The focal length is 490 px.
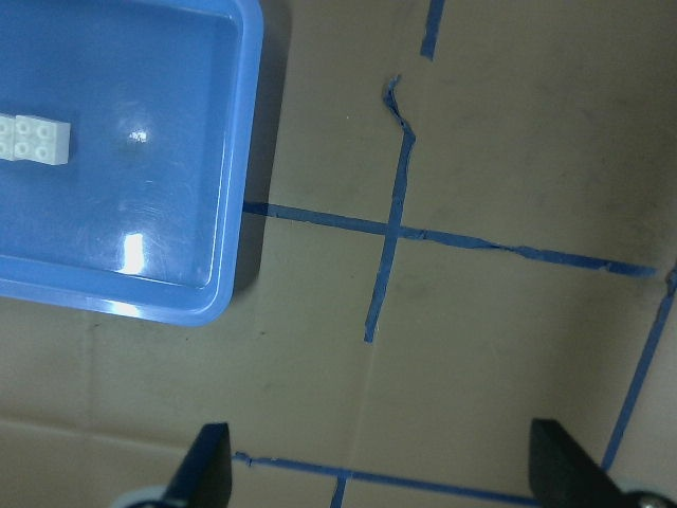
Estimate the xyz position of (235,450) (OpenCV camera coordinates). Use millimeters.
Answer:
(-99, 184, 461)

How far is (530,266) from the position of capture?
1.328 feet

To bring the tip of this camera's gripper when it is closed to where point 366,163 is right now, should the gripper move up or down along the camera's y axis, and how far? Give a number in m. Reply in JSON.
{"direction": "up", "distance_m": 0.129}

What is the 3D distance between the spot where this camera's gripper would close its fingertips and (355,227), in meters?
0.254

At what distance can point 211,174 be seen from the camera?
394 millimetres

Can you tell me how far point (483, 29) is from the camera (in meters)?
0.359

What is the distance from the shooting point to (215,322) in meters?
0.427

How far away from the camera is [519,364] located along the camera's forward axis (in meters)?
0.428

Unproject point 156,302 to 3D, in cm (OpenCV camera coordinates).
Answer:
(-15.0, 3.9, 40.0)

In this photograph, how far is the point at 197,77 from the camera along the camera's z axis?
376 millimetres

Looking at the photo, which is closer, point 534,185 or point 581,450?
point 581,450

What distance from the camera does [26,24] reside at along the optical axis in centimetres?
37.1

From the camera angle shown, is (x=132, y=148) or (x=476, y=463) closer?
(x=132, y=148)

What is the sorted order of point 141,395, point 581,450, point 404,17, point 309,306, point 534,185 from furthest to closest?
1. point 141,395
2. point 309,306
3. point 534,185
4. point 404,17
5. point 581,450

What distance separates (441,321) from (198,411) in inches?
9.28

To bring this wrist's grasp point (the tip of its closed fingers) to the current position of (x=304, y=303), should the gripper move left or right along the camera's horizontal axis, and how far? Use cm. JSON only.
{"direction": "left", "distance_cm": 4.3}

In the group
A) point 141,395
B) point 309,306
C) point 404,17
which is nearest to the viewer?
point 404,17

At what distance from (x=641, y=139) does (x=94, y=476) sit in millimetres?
569

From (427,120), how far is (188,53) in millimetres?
188

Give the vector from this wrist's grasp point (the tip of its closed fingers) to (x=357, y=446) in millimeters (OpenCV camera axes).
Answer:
(3, 120, 295)

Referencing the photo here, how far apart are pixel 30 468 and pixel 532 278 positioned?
504 millimetres

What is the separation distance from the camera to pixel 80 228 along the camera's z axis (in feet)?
1.348

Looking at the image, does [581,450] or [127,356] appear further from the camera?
[127,356]

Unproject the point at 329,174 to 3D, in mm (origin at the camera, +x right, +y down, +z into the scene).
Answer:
(-9, -64, 391)

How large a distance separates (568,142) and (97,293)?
0.392 meters

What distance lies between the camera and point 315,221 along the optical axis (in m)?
0.401

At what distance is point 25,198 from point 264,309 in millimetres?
218
